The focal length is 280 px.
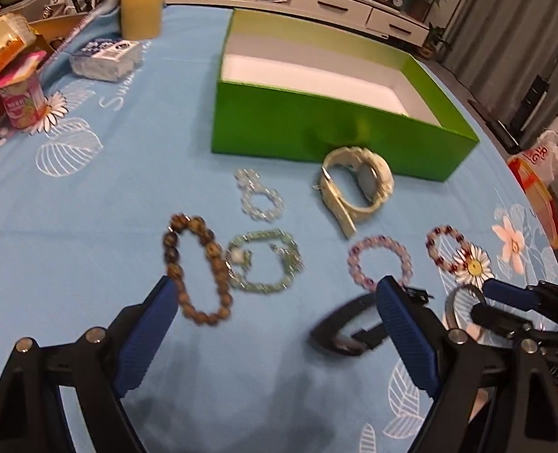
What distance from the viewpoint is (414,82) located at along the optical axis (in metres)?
0.341

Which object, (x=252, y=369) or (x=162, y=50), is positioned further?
(x=162, y=50)

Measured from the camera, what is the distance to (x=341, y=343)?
0.512 ft

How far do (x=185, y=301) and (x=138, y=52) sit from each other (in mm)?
309

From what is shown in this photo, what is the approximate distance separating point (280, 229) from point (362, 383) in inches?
5.04

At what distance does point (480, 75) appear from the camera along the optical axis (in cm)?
179.5

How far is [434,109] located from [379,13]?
1937 mm

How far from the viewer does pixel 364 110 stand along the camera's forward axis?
0.673ft

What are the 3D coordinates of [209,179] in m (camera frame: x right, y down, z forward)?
(-0.056, -0.038, 0.221)

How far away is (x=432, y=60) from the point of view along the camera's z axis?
214.8 cm

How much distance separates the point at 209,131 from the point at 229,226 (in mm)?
105

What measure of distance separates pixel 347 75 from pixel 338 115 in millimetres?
226

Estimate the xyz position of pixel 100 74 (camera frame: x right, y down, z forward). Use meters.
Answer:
(-0.216, -0.177, 0.250)

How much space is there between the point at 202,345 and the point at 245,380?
0.109 feet

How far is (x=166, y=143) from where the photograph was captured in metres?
0.230

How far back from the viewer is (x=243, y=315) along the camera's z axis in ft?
0.567

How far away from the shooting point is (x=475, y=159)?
364 millimetres

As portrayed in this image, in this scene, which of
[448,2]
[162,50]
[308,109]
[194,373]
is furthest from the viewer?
[448,2]

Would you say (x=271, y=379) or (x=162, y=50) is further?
(x=162, y=50)

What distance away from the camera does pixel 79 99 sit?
0.231 metres

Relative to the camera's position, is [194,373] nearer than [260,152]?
Yes

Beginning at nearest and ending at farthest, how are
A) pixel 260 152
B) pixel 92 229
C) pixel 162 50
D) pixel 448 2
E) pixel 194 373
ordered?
pixel 194 373 < pixel 92 229 < pixel 260 152 < pixel 162 50 < pixel 448 2

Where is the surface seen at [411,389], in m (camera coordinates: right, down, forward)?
(0.098, 0.124, 0.166)
